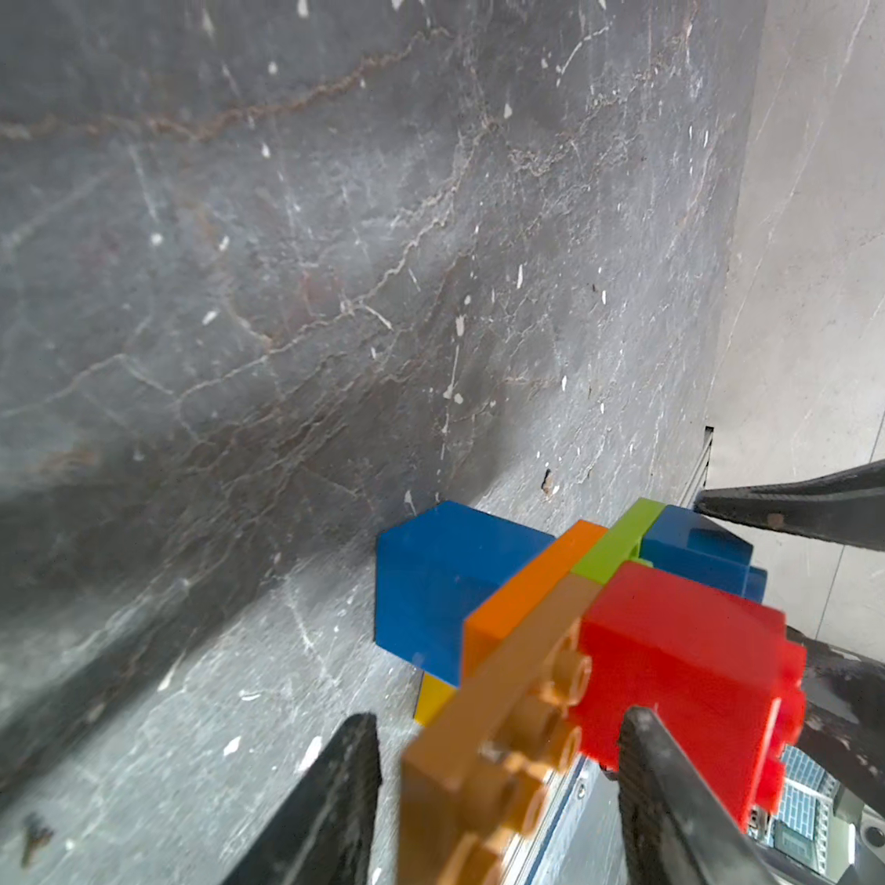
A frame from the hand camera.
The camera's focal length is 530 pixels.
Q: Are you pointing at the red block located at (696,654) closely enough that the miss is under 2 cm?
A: no
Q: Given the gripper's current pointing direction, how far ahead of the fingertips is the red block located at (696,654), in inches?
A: Something like 0.3 in.
